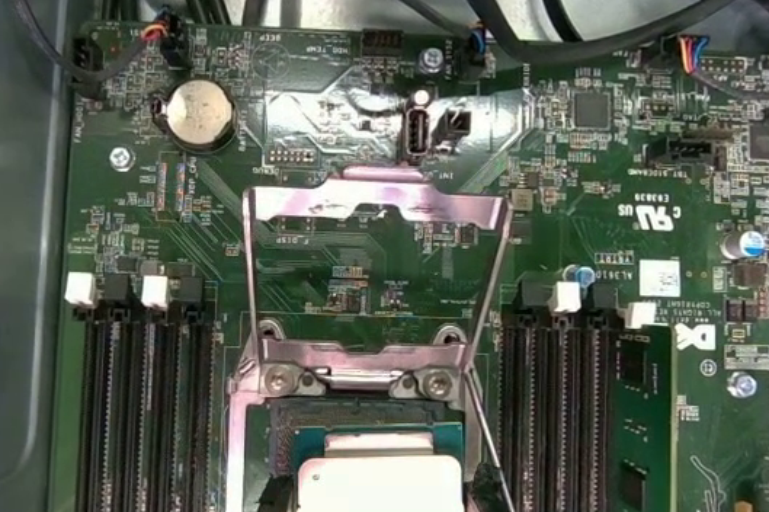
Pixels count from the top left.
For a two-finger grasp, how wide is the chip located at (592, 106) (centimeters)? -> around 1.2 centimeters
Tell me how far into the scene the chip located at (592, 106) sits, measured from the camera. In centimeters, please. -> around 18.4 centimeters
